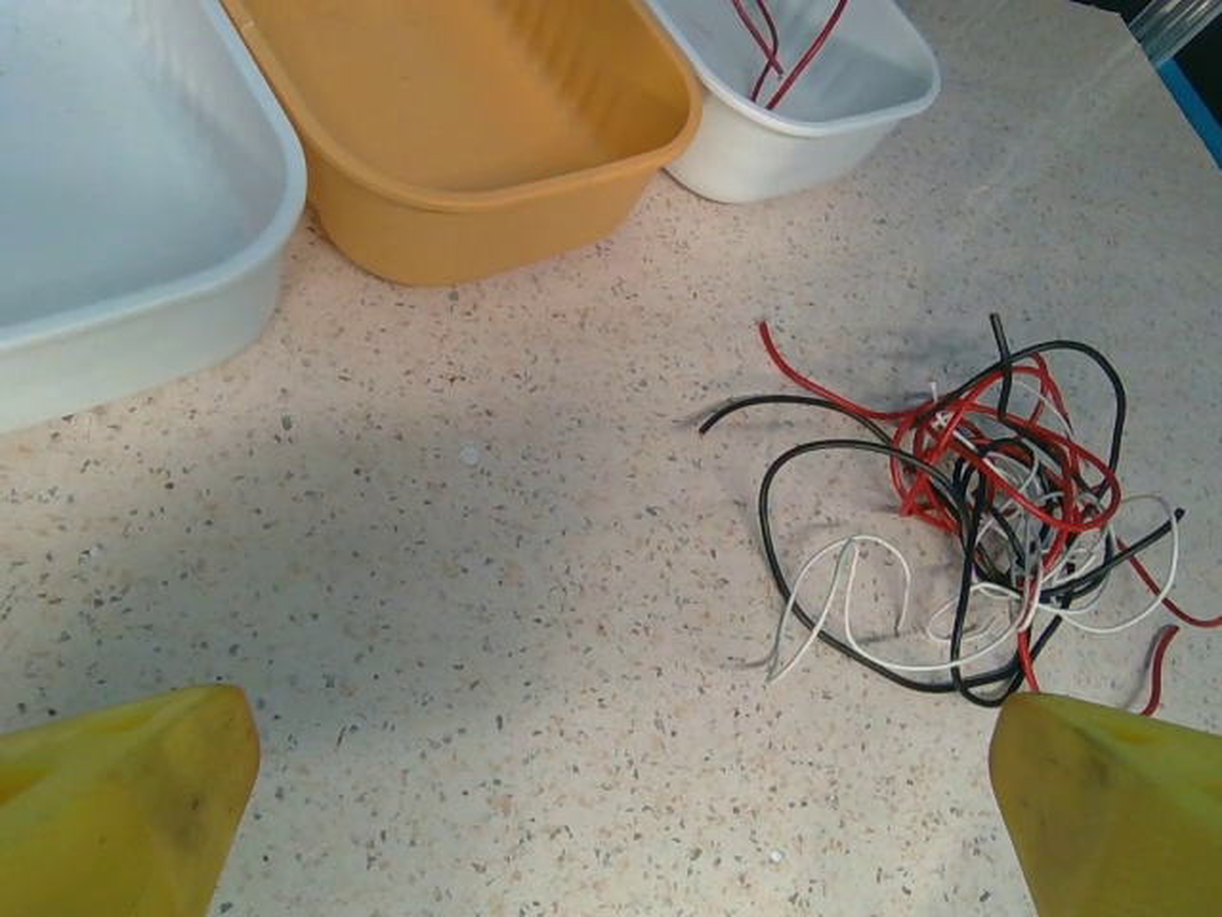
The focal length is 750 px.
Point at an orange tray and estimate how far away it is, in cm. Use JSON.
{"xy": [485, 134], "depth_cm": 34.0}
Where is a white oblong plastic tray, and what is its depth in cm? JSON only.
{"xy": [155, 163], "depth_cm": 27.7}
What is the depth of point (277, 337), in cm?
26.9
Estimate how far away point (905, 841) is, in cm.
26.7
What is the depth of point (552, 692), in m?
0.248
